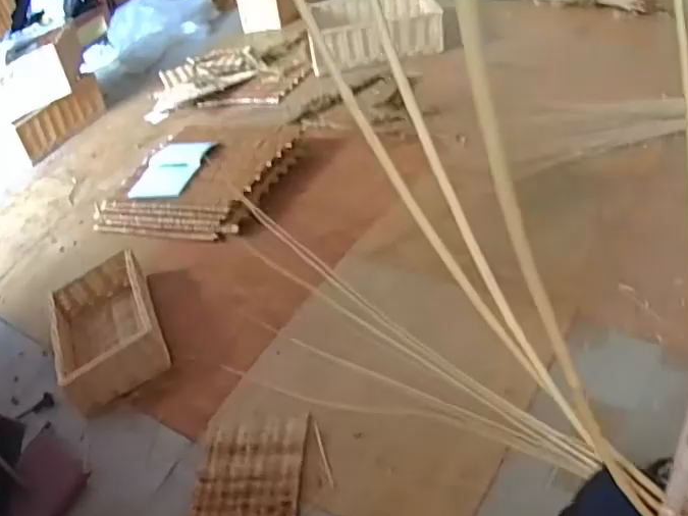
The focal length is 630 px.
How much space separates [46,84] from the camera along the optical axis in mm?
2694

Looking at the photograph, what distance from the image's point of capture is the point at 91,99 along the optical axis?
2978 mm

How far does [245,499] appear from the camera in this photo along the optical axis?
1.116 metres

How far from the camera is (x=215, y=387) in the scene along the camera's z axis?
1367 millimetres

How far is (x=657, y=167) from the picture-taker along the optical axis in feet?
5.382

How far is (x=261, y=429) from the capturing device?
1.238 meters

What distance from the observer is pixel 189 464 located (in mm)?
1208

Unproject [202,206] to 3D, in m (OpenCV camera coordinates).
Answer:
(-0.424, -0.156, 1.816)

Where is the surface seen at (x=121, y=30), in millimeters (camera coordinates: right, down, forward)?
(-1570, -1502, 3800)

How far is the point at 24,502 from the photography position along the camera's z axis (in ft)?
3.715

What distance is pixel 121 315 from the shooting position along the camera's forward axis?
167.7 cm
